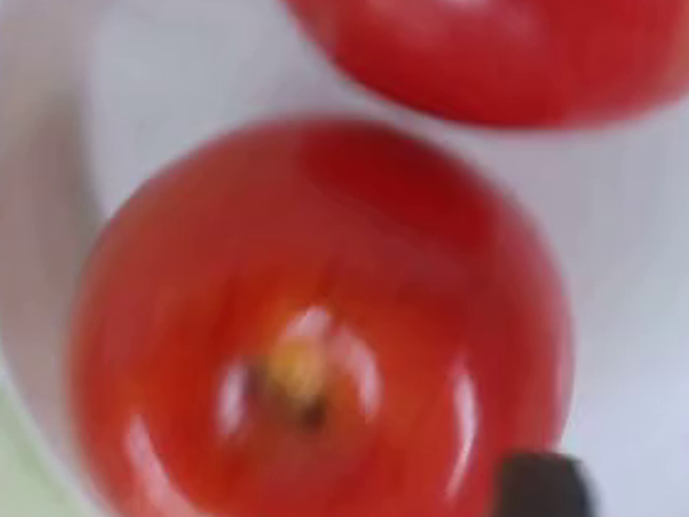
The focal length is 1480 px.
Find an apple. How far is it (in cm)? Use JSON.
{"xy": [322, 336], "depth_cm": 20.9}
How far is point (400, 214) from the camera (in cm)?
21.8
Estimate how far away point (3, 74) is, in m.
0.265
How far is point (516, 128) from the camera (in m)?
0.217
